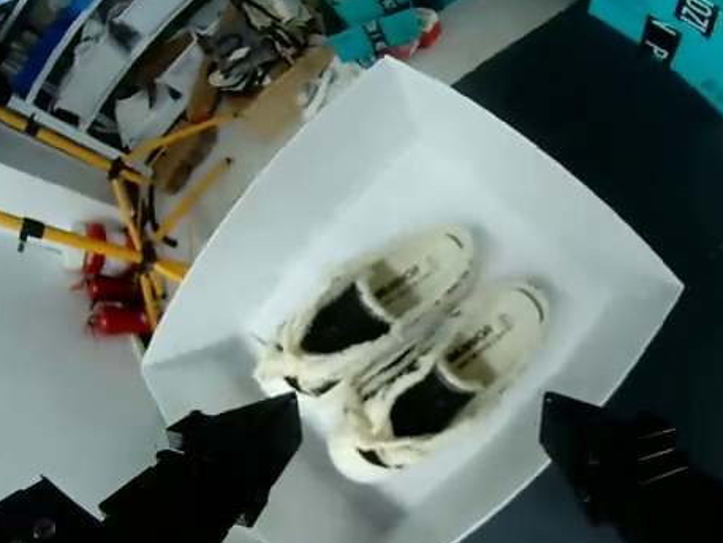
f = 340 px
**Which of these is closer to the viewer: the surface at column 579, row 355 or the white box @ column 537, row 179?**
In the depth comparison of the surface at column 579, row 355 and the white box @ column 537, row 179, the closer one is the white box @ column 537, row 179.

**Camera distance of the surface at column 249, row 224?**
In camera coordinates, the surface at column 249, row 224 has a depth of 291 millimeters.

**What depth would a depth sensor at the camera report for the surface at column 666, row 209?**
Along the camera's viewing axis, the surface at column 666, row 209 is 263 millimeters out.

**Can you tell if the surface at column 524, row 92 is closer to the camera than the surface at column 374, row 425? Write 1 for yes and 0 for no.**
0

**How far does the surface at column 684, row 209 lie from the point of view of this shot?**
Looking through the camera, the surface at column 684, row 209 is about 253 millimeters away.

